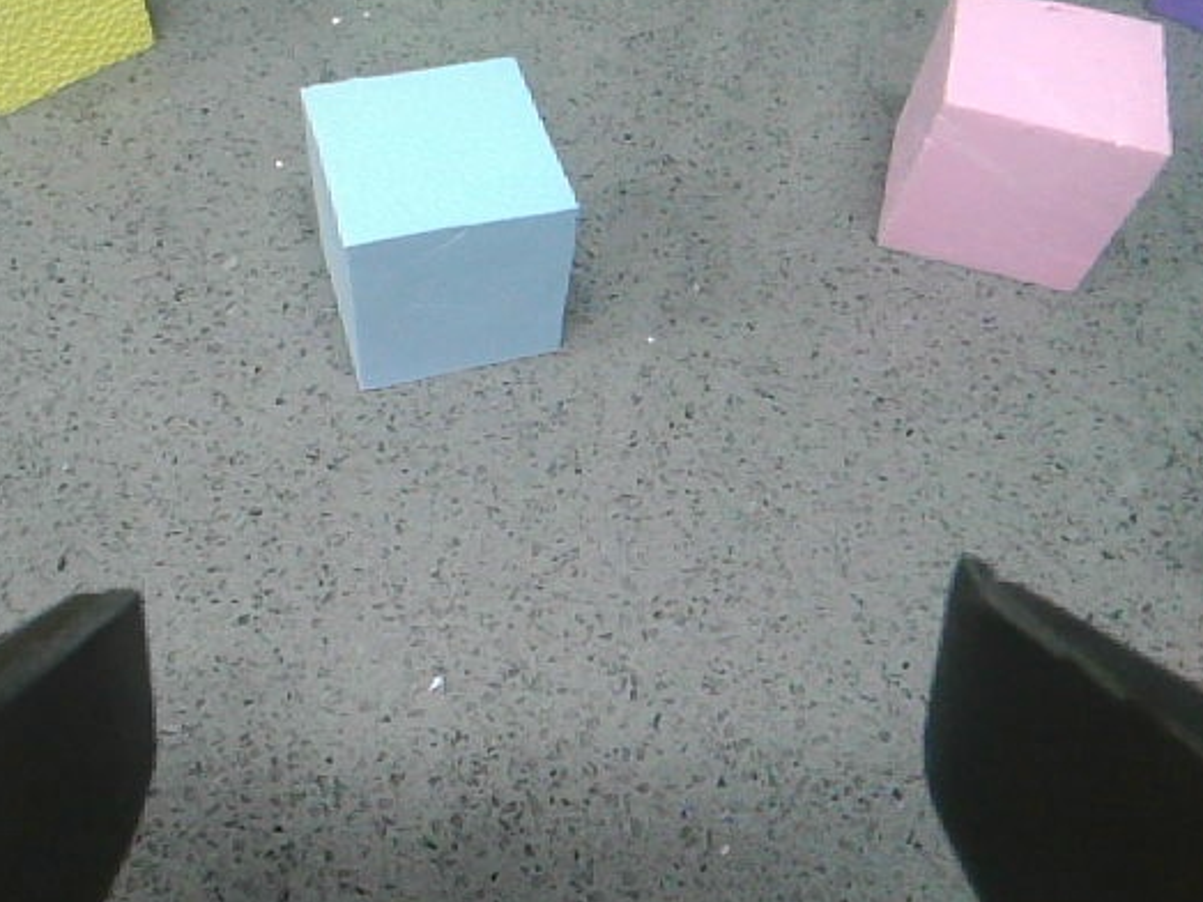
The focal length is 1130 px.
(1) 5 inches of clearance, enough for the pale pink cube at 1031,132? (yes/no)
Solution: Yes
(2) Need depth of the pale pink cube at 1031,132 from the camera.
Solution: Close to 31.5 centimeters.
